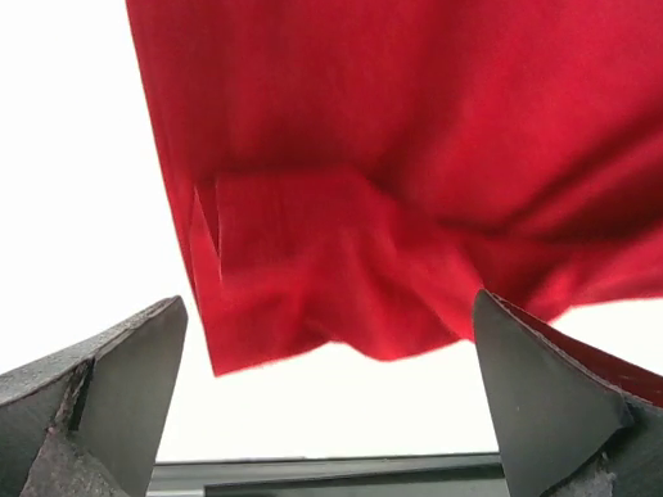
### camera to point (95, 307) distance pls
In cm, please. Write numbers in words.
twenty-four centimetres

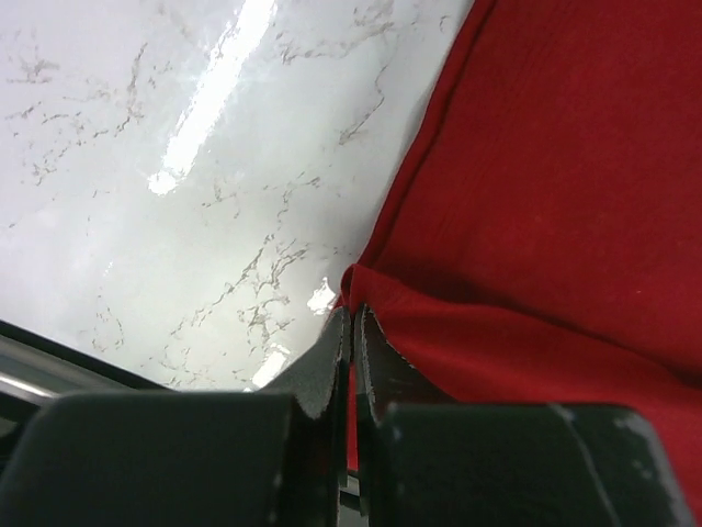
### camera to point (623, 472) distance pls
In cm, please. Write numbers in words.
three centimetres

